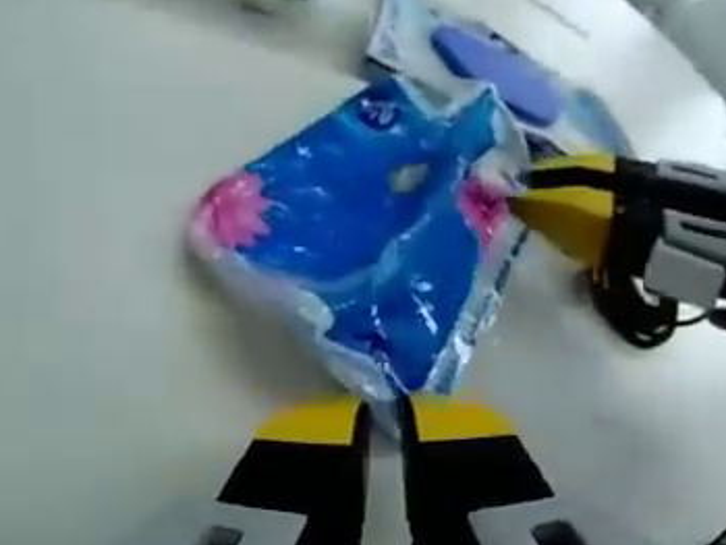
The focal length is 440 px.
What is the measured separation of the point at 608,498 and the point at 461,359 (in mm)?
115

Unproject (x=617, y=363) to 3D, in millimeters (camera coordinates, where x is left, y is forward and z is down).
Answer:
(-138, 211, 55)

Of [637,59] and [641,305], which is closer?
[641,305]

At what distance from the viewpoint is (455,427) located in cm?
9.1

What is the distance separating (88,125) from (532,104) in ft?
0.833

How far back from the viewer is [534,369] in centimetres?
18.3

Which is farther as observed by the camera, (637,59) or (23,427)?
(637,59)

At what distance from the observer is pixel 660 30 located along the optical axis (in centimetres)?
104.7

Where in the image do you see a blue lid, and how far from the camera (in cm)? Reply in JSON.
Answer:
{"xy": [484, 63], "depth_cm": 25.5}

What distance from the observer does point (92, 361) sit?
0.368ft

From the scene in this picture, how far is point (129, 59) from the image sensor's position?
15.7 centimetres

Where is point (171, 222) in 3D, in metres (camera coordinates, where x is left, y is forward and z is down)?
(0.066, 0.141, -0.016)

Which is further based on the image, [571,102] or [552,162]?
[571,102]

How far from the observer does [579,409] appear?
186mm

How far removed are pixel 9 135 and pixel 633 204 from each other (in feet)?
0.819

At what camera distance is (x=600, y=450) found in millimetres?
181

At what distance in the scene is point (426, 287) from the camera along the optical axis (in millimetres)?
145

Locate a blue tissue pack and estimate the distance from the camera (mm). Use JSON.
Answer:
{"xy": [359, 228], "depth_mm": 160}

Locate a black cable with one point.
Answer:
[639, 311]

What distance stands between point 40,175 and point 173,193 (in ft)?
0.172
